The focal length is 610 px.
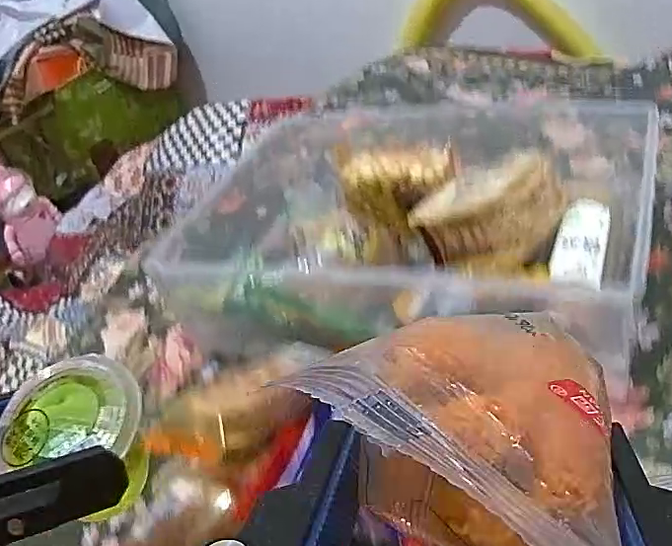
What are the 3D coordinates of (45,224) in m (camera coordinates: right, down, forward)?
(-0.575, -0.095, 1.098)

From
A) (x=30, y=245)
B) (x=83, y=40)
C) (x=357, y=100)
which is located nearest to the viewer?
(x=357, y=100)

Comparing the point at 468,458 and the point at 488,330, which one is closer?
the point at 468,458

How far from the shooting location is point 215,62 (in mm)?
1758

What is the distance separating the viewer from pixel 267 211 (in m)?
0.40

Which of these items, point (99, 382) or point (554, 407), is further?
point (99, 382)

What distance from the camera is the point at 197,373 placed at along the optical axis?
0.37 metres

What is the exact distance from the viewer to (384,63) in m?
0.77

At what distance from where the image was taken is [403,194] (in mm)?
367

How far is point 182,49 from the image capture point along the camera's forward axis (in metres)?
1.77

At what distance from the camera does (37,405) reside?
18.9 cm

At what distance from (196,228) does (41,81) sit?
1368 millimetres

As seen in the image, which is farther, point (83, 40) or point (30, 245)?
point (83, 40)

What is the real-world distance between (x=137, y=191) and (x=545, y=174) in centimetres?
98.7

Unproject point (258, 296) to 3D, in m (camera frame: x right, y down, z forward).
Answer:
(-0.039, 0.011, 0.299)

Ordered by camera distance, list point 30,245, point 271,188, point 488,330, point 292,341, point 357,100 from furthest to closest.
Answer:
point 30,245, point 357,100, point 271,188, point 292,341, point 488,330

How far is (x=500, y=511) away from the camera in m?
0.09

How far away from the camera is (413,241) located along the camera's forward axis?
1.216 ft

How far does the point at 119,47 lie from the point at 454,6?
897mm

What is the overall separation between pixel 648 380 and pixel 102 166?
1.31m

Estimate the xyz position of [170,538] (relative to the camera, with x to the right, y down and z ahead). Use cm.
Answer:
(-7.6, 11.1, 23.9)

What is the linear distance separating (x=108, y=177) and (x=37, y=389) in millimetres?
1171

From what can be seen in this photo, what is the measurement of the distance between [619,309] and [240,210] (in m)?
0.25
